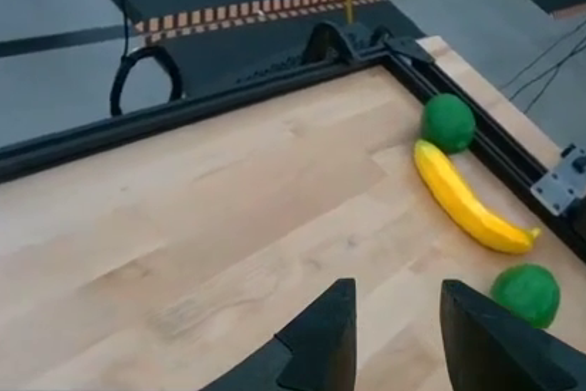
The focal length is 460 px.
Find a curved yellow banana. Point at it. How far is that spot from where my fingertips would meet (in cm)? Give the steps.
Where the fingertips would meet: pixel (397, 305), depth ≈ 11.0 cm
Curved yellow banana: pixel (501, 236), depth ≈ 52.6 cm
Forward = object depth − fingertip depth = 52.6 − 11.0 = 41.6 cm
Right of the fingertips ≈ 15.7 cm
Down from the fingertips ≈ -0.5 cm
Straight-line distance = √(forward² + right² + down²) = √(41.6² + 15.7² + (-0.5)²) = 44.5 cm
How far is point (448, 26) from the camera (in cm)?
264.1
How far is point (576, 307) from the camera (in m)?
0.54
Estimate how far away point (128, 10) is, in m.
1.72
